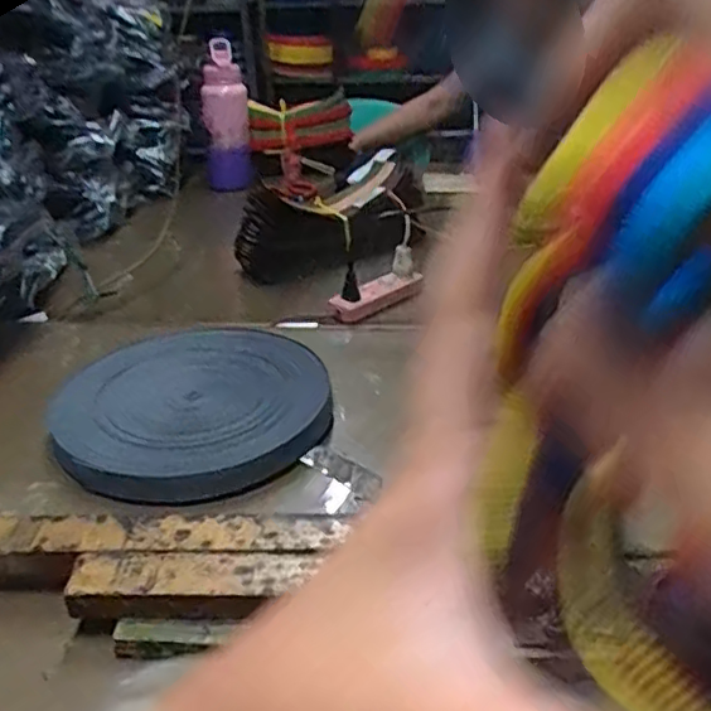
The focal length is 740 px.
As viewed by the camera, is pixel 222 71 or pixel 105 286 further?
pixel 222 71

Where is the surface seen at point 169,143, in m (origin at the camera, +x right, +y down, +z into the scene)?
(-0.339, -0.387, 1.340)

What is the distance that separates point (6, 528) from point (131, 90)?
0.832 meters

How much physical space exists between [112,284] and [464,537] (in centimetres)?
95.4

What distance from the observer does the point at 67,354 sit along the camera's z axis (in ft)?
3.442

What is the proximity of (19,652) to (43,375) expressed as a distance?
1.920 feet

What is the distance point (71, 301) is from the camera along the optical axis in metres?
0.959

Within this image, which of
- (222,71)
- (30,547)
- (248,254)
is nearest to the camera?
(30,547)

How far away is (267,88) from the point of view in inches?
96.92

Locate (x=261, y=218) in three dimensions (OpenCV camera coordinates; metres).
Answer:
(-0.133, -0.194, 1.045)

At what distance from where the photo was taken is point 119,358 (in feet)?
2.565

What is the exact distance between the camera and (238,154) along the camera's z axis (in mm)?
1500

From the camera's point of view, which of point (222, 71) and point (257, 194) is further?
point (222, 71)

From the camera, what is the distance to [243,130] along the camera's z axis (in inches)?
56.92

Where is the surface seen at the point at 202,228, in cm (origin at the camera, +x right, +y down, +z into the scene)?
(-26.4, -21.8, 126.8)

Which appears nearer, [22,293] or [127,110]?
[22,293]

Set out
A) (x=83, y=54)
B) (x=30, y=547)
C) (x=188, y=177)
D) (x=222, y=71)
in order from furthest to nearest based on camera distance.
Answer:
(x=188, y=177)
(x=222, y=71)
(x=83, y=54)
(x=30, y=547)

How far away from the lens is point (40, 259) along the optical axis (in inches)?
35.66

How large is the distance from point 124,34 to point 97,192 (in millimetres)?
235

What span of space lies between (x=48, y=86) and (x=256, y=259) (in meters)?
0.347

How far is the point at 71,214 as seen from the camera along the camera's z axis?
1.134 metres

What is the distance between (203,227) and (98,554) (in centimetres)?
84.5

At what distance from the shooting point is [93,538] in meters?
0.518
